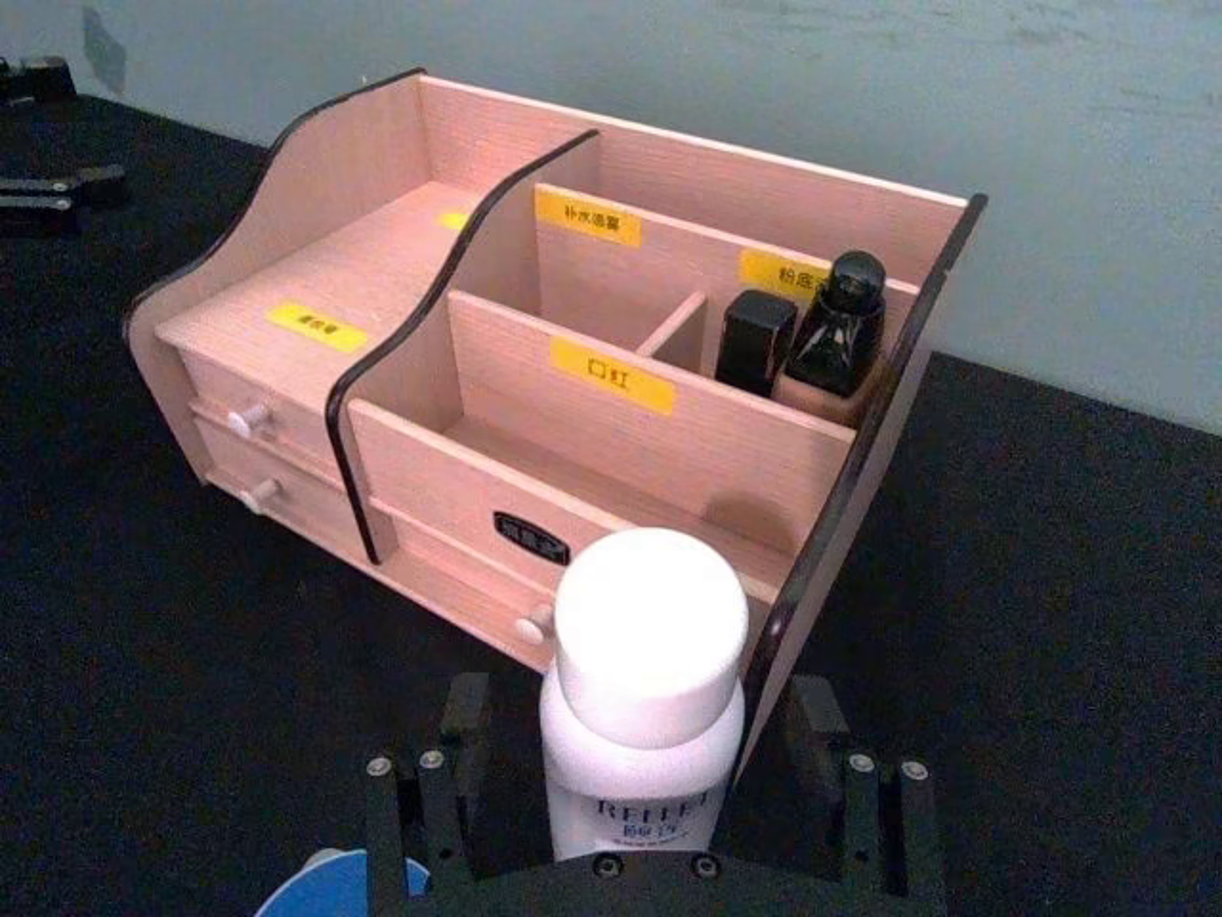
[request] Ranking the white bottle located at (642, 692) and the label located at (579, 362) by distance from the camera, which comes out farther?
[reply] the label
